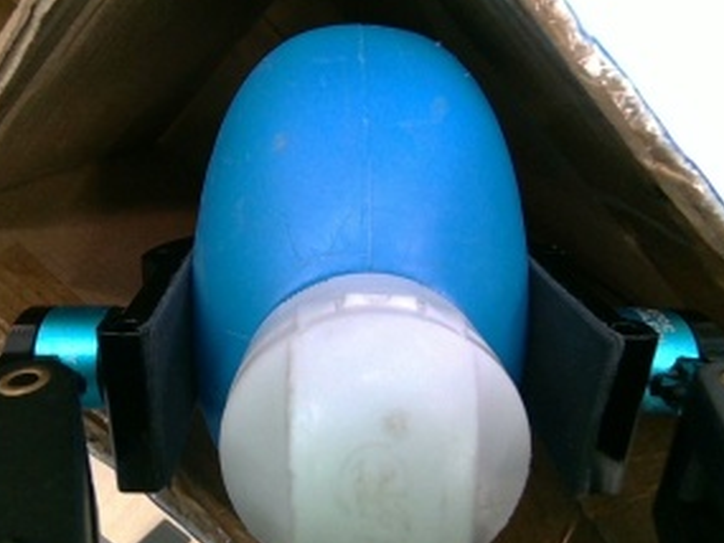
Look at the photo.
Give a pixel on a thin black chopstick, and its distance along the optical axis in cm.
I can't tell, because I don't see any thin black chopstick.
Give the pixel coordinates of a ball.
I don't see the ball anywhere in the frame.
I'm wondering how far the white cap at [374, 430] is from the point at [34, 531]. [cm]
About 3.4 centimeters
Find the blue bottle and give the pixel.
[362, 204]
